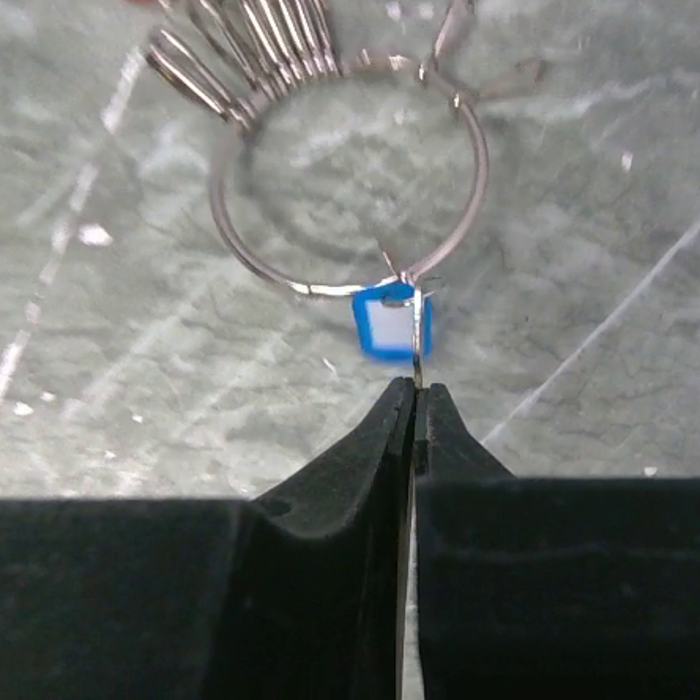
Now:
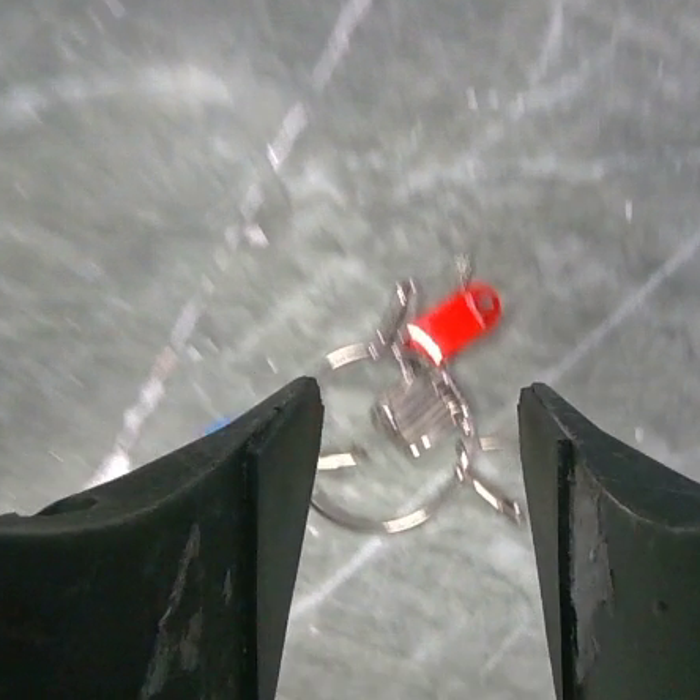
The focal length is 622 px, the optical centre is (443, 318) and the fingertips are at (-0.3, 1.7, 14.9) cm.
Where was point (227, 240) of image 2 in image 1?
[54, 245]
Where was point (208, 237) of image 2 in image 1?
[27, 243]
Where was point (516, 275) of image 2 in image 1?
[472, 268]
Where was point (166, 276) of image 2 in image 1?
out of view
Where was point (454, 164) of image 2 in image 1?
[375, 113]
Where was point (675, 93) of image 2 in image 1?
out of view
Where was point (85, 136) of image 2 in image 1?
out of view
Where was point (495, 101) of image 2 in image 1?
[430, 13]
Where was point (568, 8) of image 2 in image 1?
out of view
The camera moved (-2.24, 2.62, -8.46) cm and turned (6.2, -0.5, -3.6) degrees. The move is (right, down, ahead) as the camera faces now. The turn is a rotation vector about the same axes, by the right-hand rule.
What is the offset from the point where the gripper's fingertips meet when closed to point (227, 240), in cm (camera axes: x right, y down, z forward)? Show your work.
Same point in image 1: (54, 245)
Lens distortion: small
With the camera's turn undone = (54, 245) rotated by (-6.2, 0.5, 3.6) degrees = (68, 289)
Shift in x = 68 - 227 = -159 px
Pixels from centre = 68 - 443 = -375 px
Depth = (focal length × move right - pixels from centre × move ahead) / shift = (622 × (-2.24) - (-375) × (-8.46)) / (-159) = (-1393.28 - 3172.5) / (-159) = -4565.78 / (-159) = 28.7 cm
Right of the camera = (x - centre x) × depth / focal length = (227 - 443) × 28.7 / 622 = -10.0 cm
Down from the camera = (y - centre y) × depth / focal length = (240 - 318) × 28.7 / 622 = -3.6 cm
Offset = (right, down, depth) - fingertips = (-10.0, -3.6, 28.7) - (-0.3, 1.7, 14.9) = (-9.7, -5.3, 13.8) cm
Between the fingers? no
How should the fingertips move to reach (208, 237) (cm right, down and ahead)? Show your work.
Same point in image 1: (27, 243)
Lens distortion: small
With the camera's turn undone = (27, 243) rotated by (-6.2, 0.5, 3.6) degrees = (42, 286)
Shift in x = 42 - 208 = -166 px
Pixels from centre = 42 - 443 = -401 px
Depth = (focal length × move right - pixels from centre × move ahead) / shift = (622 × (-2.24) - (-401) × (-8.46)) / (-166) = (-1393.28 - 3392.46) / (-166) = -4785.74 / (-166) = 28.8 cm
Right of the camera = (x - centre x) × depth / focal length = (208 - 443) × 28.8 / 622 = -10.9 cm
Down from the camera = (y - centre y) × depth / focal length = (237 - 318) × 28.8 / 622 = -3.8 cm
Offset = (right, down, depth) - fingertips = (-10.9, -3.8, 28.8) - (-0.3, 1.7, 14.9) = (-10.6, -5.5, 13.9) cm
Between the fingers? no
